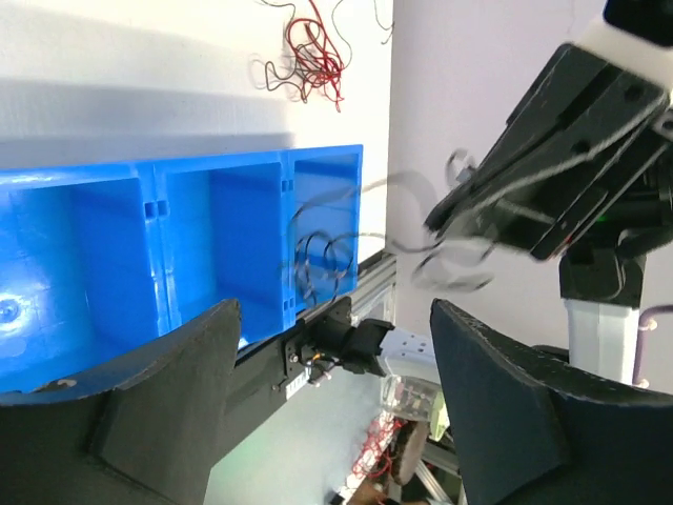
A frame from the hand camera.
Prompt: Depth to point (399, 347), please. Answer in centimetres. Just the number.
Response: 62.5

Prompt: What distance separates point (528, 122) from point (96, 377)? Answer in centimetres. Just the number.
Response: 21.4

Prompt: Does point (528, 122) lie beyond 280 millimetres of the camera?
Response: no

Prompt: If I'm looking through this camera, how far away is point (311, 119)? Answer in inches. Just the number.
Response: 24.1

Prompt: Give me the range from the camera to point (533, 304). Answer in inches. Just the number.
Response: 32.3

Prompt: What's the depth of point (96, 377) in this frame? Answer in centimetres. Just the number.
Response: 7.8

